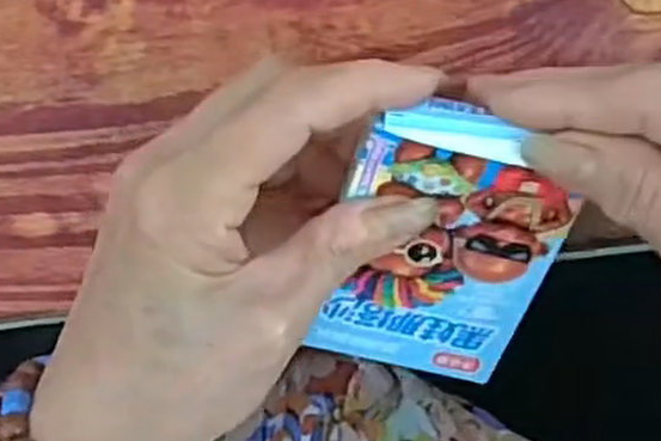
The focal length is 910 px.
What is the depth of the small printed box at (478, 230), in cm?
27.7
